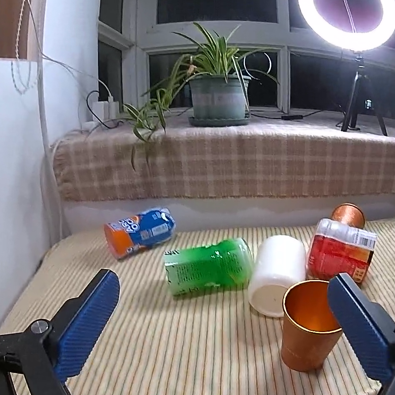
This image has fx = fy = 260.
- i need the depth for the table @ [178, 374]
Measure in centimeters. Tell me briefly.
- It's about 22.3 cm away.
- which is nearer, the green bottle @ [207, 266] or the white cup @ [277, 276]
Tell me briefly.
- the white cup
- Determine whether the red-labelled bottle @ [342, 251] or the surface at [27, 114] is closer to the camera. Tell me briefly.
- The red-labelled bottle @ [342, 251].
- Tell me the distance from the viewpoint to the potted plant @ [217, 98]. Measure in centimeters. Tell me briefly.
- Roughly 53.2 cm from the viewpoint.
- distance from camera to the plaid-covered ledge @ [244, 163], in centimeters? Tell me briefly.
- Close to 48.4 cm.
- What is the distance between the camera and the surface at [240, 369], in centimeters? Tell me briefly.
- Depth: 22.4 cm.
